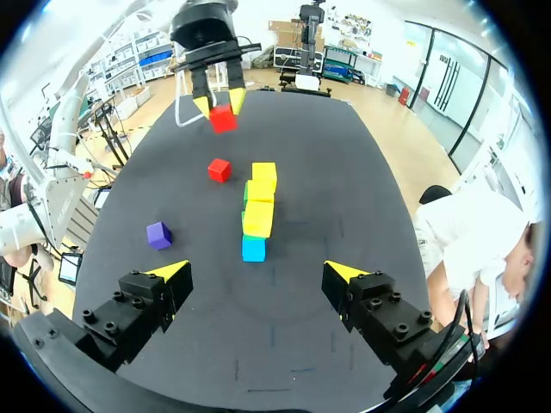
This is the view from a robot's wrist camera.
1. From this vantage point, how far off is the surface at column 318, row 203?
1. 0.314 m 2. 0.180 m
1
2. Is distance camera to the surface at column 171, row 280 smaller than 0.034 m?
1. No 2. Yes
1
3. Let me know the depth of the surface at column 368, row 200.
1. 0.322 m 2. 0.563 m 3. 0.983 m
1
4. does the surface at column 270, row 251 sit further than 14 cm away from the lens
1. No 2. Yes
2
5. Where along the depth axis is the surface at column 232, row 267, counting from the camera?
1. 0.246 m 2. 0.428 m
1
